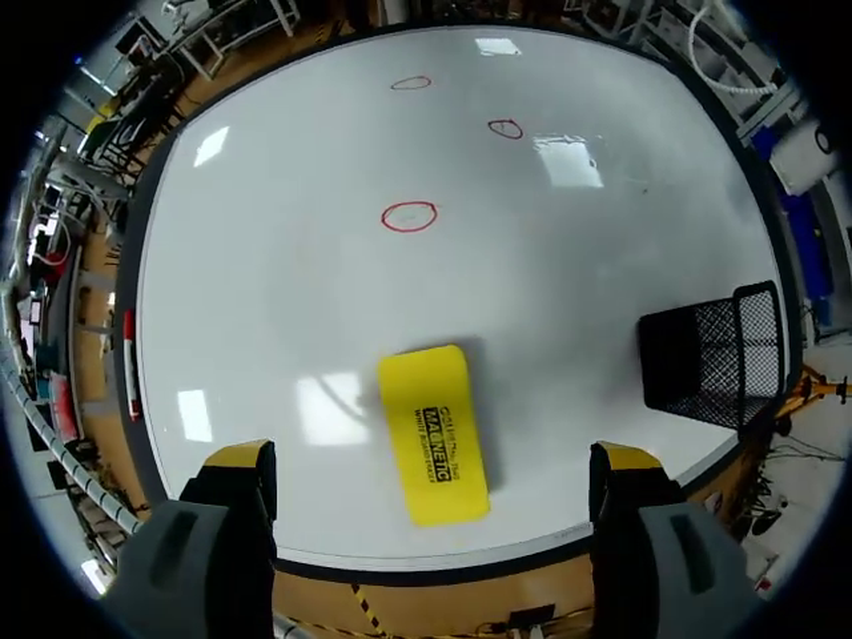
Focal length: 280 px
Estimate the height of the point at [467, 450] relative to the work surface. Around 2.6 centimetres
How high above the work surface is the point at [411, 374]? Around 2.5 centimetres
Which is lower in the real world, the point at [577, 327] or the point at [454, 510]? The point at [577, 327]
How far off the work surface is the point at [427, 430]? Around 2.6 centimetres
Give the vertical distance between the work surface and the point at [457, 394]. Around 2.6 centimetres
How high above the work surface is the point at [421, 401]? Around 2.6 centimetres
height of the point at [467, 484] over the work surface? Around 2.7 centimetres
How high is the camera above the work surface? Around 17.8 centimetres
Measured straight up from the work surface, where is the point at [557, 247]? Around 0.0 centimetres
